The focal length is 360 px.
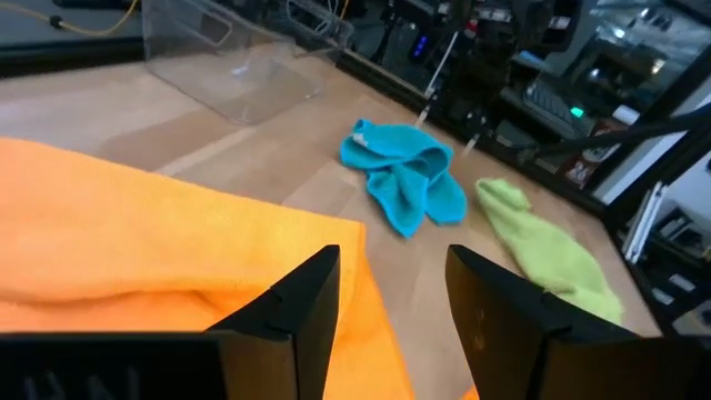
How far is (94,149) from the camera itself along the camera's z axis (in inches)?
11.02

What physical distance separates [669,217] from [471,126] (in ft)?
10.685

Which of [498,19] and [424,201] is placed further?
[498,19]

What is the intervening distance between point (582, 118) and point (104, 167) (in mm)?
1224

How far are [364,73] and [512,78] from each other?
69.1 cm

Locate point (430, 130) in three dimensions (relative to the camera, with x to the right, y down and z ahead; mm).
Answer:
(136, -137, 679)

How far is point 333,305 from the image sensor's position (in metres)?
0.089

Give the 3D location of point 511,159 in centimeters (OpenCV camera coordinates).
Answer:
(30.2, -8.7, 70.9)

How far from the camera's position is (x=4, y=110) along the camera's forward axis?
0.270 metres

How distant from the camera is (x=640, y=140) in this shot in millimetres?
622

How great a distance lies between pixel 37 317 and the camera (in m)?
0.178

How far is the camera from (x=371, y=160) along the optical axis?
0.440 meters

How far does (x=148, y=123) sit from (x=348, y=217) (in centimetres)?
20.6

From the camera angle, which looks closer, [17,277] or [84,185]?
[17,277]

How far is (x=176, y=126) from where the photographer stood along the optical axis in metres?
0.348

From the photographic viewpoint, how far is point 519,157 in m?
0.705

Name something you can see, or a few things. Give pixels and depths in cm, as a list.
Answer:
- cloth (167, 256): 22.8 cm

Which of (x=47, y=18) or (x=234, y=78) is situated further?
(x=47, y=18)
